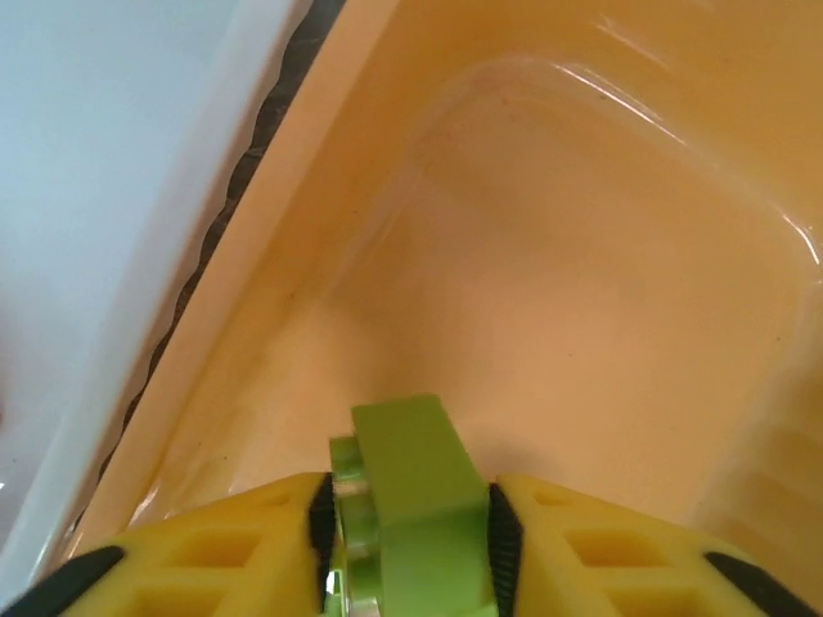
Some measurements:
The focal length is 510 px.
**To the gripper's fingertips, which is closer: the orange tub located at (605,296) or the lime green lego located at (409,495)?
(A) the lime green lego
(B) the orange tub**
A

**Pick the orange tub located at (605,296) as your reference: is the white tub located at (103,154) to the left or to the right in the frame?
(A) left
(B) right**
A

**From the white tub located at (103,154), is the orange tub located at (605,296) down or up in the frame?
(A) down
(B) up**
A

